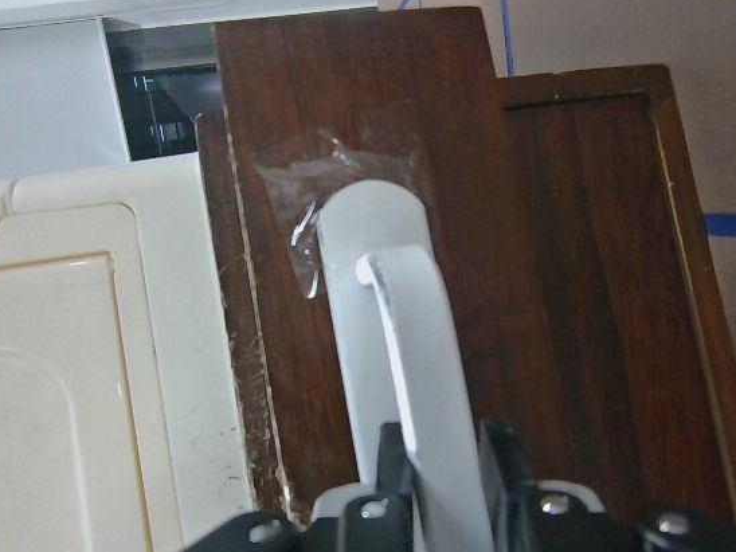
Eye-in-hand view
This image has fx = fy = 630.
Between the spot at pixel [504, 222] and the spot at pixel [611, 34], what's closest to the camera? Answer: spot at pixel [504, 222]
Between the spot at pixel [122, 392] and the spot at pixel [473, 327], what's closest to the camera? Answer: spot at pixel [473, 327]
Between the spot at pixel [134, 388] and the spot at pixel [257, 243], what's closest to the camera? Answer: spot at pixel [257, 243]
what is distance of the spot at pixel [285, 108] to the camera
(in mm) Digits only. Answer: 182
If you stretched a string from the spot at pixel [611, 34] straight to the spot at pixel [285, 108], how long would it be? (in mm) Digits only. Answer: 187
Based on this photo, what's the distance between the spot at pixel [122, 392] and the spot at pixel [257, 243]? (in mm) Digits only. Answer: 88
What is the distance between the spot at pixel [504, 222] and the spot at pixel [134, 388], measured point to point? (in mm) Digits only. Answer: 141
